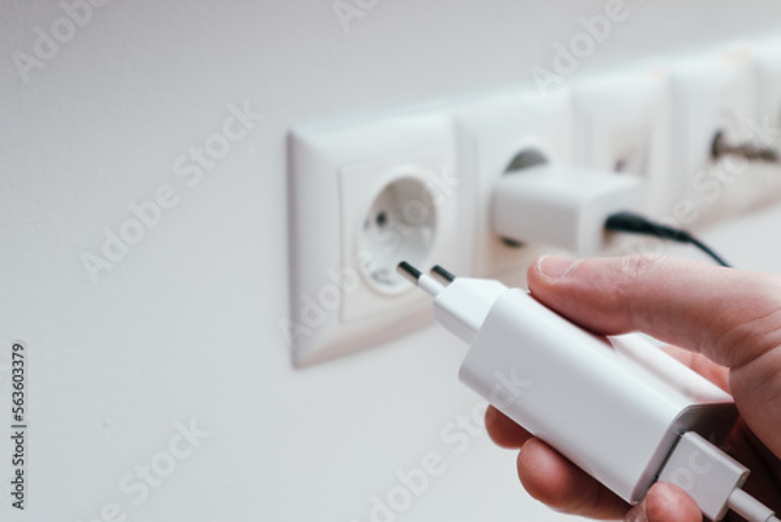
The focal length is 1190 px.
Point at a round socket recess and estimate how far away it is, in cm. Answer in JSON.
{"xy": [397, 233], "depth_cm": 37.9}
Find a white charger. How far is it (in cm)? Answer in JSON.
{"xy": [561, 205], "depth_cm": 38.7}
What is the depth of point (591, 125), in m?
0.422
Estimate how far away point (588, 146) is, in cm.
42.4
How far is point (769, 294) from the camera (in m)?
0.320
